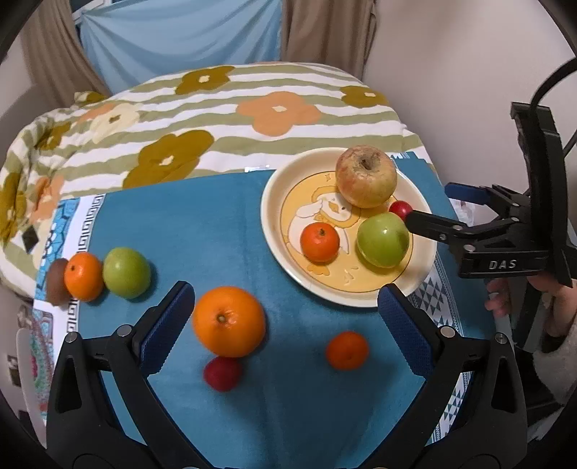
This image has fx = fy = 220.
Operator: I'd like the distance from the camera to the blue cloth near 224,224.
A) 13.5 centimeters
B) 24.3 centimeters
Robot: B
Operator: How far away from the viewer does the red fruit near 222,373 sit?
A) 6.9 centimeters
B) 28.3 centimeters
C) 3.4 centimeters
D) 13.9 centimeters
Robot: D
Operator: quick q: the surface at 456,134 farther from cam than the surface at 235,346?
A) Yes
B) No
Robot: A
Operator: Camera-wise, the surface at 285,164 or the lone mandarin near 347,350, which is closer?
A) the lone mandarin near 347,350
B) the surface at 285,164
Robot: A
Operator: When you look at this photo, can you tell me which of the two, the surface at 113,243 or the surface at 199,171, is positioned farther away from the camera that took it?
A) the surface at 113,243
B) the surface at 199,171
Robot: B
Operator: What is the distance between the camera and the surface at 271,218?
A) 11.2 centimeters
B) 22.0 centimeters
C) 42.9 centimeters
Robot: B
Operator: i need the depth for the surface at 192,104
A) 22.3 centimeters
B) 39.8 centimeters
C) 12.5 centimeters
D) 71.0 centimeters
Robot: D
